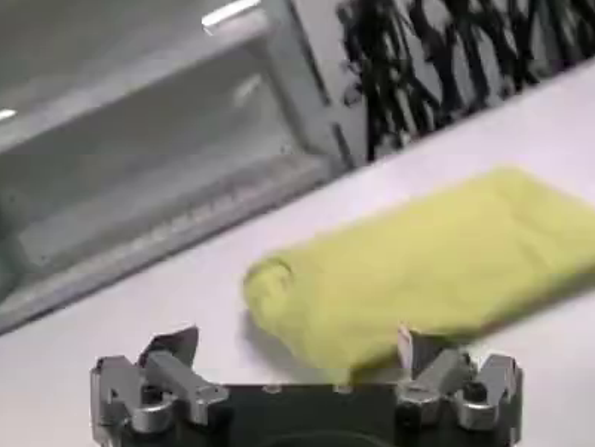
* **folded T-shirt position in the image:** (445,260)
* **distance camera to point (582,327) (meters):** 0.3
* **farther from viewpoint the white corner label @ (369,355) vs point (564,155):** not in view
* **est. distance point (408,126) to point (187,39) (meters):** 0.7
